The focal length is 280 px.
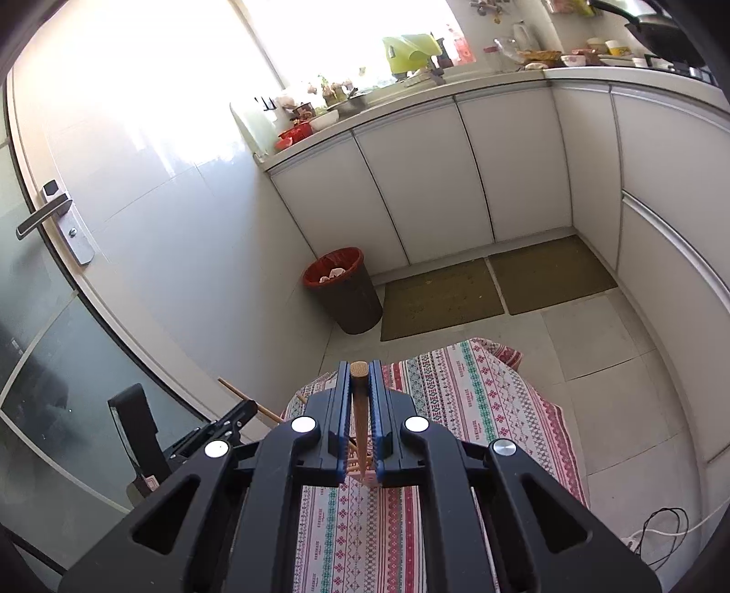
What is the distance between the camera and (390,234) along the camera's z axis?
3.882 feet

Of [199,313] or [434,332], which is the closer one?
[199,313]

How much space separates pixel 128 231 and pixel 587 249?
1.620 metres

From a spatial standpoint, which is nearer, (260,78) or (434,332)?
(434,332)

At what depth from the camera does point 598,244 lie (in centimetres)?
77.9

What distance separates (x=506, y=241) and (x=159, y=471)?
1.332 m

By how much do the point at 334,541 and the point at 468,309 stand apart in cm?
90.8

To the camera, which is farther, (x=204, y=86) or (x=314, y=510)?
(x=204, y=86)

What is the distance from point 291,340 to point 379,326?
382 millimetres

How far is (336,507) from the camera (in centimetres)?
43.0

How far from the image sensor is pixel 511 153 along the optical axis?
854mm

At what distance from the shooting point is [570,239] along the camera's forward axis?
103.1 centimetres

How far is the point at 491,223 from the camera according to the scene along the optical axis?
1.068 metres

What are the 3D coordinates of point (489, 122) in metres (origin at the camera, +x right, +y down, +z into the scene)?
(0.472, -0.657, 0.794)

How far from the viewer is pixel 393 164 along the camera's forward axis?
977mm

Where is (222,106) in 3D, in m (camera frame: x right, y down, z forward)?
(-0.552, -0.784, 0.823)

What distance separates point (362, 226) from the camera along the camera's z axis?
1175mm
